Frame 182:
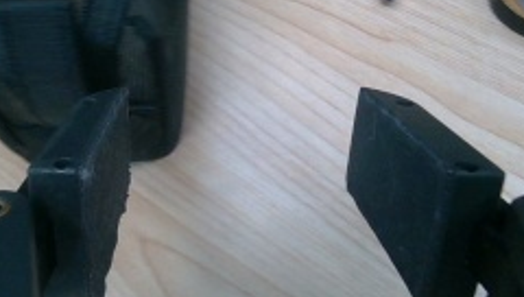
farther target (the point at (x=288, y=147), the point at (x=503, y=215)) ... point at (x=288, y=147)
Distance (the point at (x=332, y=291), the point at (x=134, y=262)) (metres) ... 0.063
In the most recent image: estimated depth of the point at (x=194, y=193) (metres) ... 0.168
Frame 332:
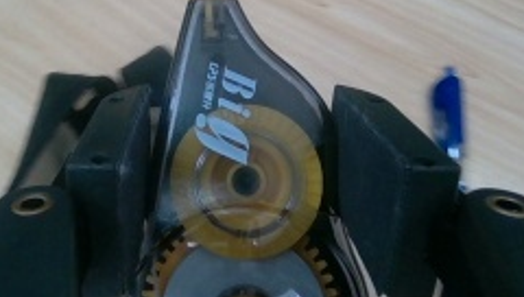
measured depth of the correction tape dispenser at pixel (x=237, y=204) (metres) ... 0.090
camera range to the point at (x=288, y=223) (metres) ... 0.091
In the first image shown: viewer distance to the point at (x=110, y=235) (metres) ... 0.085
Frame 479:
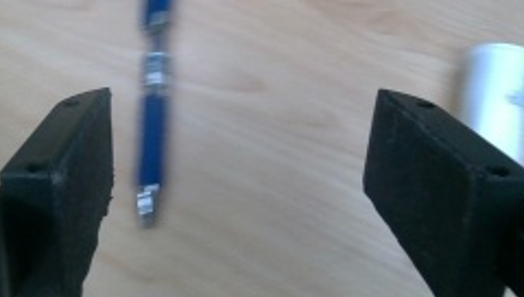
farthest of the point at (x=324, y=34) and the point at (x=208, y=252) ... point at (x=324, y=34)
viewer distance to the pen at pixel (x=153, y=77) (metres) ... 0.198
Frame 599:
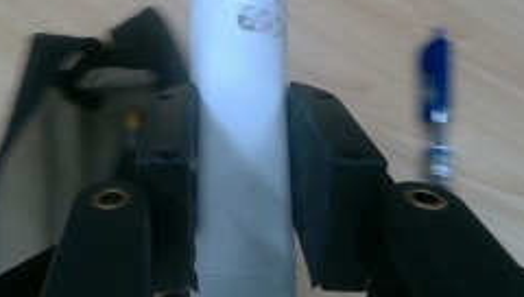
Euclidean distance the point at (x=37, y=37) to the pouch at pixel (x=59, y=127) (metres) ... 0.055
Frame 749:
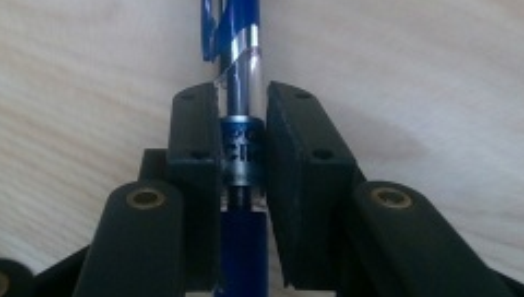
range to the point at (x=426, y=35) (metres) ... 0.140
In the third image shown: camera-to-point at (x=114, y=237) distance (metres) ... 0.185
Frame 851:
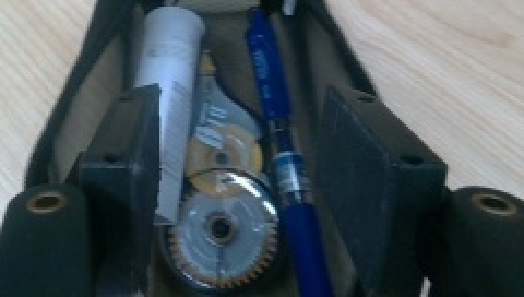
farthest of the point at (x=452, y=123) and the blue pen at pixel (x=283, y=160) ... point at (x=452, y=123)
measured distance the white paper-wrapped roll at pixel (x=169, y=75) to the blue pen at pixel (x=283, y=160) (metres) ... 0.055
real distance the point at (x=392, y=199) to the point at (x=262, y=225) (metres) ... 0.100
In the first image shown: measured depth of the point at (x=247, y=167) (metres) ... 0.174
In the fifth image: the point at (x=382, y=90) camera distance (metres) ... 0.135
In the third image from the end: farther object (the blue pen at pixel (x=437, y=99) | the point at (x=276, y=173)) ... blue pen at pixel (x=437, y=99)
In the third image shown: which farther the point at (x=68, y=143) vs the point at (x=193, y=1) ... point at (x=193, y=1)
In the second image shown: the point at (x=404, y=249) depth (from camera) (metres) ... 0.082
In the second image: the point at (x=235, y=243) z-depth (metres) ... 0.088
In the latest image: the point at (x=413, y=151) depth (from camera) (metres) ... 0.083
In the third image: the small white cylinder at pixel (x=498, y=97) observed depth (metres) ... 0.199
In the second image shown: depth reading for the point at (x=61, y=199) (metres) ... 0.069
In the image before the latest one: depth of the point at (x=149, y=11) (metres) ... 0.133
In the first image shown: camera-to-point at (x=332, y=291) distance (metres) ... 0.154
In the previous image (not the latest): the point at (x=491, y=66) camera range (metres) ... 0.140
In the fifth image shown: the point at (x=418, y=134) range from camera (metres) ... 0.134
